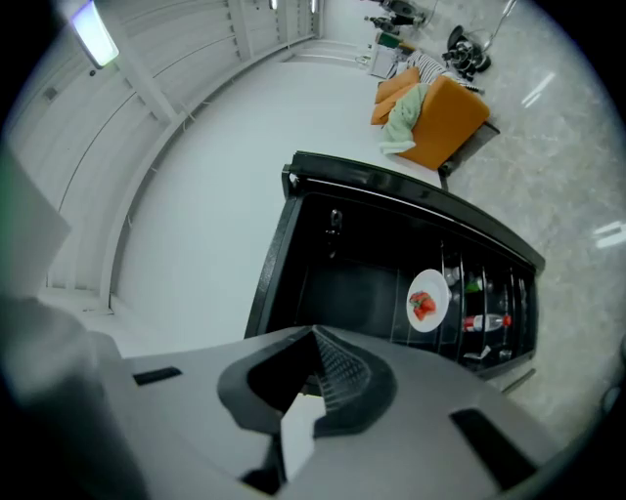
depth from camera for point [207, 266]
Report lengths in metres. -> Roughly 0.760 m
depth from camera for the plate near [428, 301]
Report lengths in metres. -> Roughly 0.283 m
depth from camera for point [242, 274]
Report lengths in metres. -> Roughly 0.758 m
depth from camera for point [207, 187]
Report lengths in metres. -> Roughly 0.863 m
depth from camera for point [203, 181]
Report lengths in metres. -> Roughly 0.875 m
